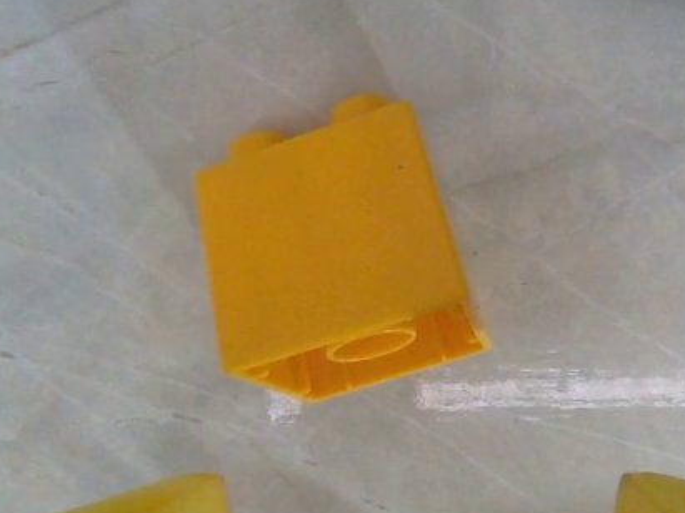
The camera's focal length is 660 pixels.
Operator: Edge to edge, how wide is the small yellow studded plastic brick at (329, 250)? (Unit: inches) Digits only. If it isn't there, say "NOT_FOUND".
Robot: 1.2
